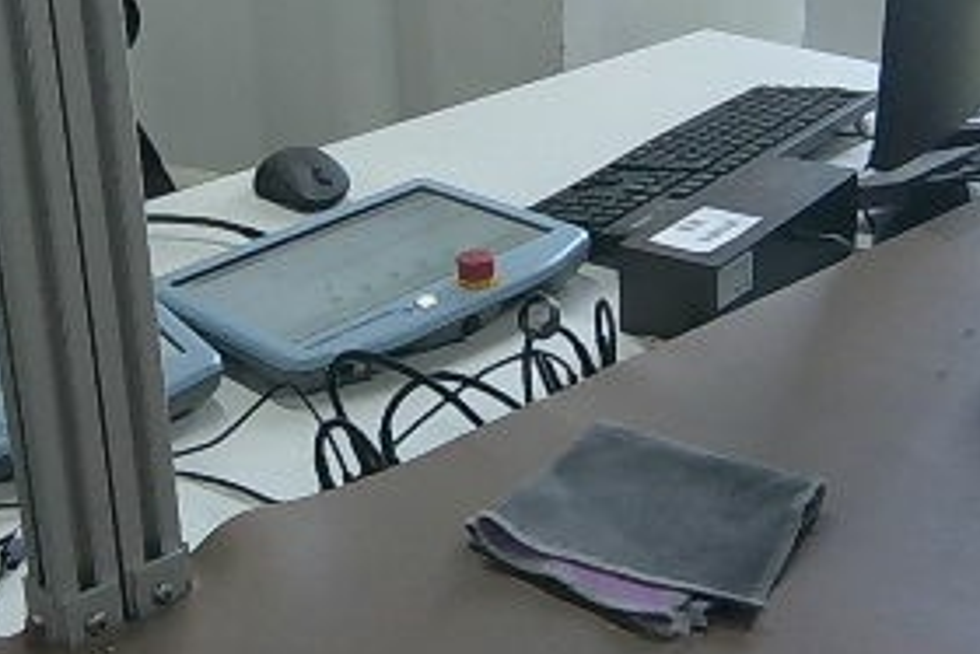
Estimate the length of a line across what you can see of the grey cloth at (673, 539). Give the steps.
Physical span ≈ 12.9 cm
Opposite edges: (508, 494), (782, 569)
Span in pixels = √((782 - 508)² + (569 - 494)²) = 284 px
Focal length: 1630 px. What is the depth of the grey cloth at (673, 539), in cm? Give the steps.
Depth = focal length · physical span / span in pixels = 1630 · 12.9 / 284 = 74.0 cm
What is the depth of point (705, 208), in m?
1.234
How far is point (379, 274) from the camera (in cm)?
124.7
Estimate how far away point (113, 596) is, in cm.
69.4
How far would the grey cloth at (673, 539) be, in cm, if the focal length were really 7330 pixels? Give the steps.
Depth = focal length · physical span / span in pixels = 7330 · 12.9 / 284 = 332.9 cm
